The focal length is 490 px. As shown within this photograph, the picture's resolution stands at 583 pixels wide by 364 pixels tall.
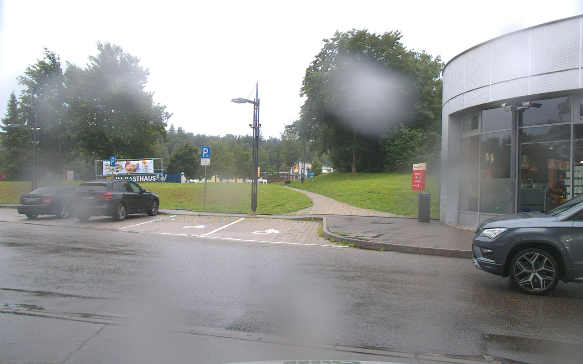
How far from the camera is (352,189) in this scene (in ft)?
104

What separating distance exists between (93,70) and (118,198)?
146 feet

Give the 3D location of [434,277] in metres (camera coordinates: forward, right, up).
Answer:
(8.07, 2.28, -1.55)

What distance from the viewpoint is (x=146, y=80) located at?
53537mm

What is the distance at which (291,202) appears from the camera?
2532 centimetres

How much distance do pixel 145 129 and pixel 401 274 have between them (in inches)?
1897

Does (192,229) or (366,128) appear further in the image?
(366,128)

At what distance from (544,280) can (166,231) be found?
12.0 meters

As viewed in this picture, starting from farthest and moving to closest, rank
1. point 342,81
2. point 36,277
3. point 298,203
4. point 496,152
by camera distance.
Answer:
point 342,81, point 298,203, point 496,152, point 36,277

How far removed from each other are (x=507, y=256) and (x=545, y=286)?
24.5 inches

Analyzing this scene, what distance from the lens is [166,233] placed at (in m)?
15.5

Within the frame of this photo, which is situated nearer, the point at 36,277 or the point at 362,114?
the point at 36,277

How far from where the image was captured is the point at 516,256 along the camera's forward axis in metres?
7.05

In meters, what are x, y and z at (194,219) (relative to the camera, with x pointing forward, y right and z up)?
(20.69, -4.29, -1.62)

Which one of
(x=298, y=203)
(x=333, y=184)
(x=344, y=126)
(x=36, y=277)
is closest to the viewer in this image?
(x=36, y=277)

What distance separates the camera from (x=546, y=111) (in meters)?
15.6

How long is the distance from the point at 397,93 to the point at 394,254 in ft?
105

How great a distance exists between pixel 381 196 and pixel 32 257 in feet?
68.2

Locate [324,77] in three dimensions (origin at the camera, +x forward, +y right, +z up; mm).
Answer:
(41180, 2357, 8130)

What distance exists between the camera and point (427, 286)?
749cm

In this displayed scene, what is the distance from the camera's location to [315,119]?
46625mm

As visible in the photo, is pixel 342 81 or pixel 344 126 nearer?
pixel 342 81

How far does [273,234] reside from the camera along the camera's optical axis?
14.8 m
